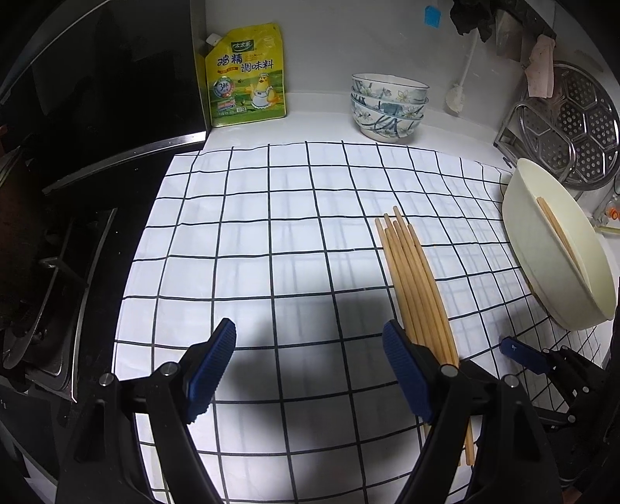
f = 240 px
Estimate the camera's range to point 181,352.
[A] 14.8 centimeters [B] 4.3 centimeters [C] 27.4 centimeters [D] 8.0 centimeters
A
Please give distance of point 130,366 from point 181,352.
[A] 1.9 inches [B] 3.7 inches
A
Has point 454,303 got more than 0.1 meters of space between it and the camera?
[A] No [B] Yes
B
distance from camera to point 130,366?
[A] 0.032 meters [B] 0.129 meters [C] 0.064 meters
B
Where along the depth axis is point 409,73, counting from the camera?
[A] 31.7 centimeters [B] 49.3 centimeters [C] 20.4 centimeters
A
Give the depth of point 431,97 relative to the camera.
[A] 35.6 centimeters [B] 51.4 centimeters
A
